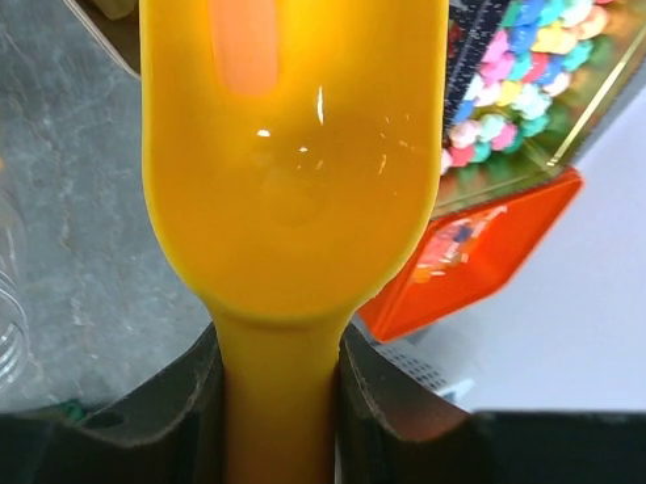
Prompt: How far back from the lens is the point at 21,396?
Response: 0.376 metres.

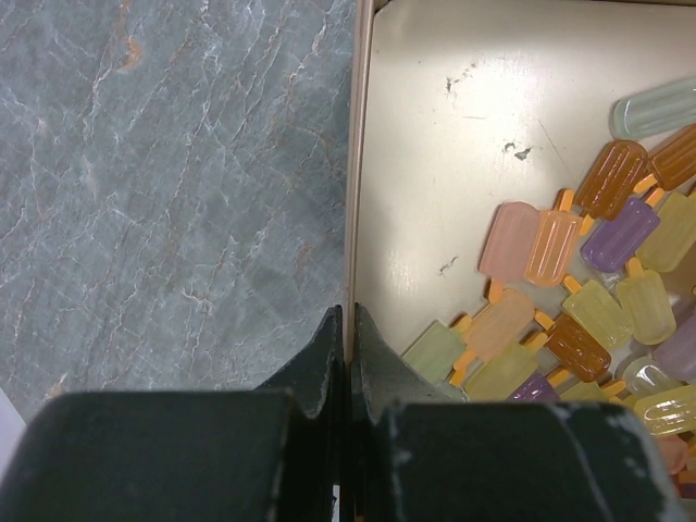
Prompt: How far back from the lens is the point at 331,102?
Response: 0.204 metres.

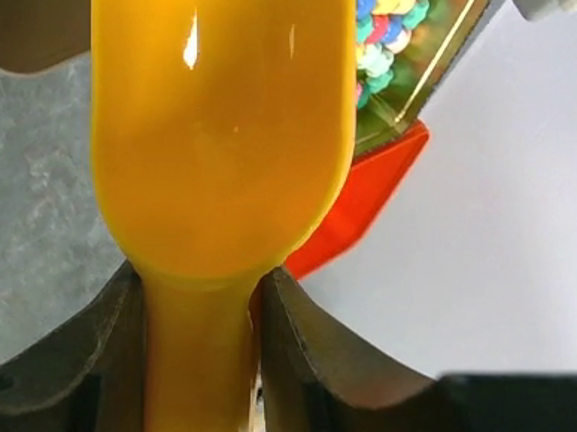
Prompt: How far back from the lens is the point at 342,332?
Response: 0.096 metres.

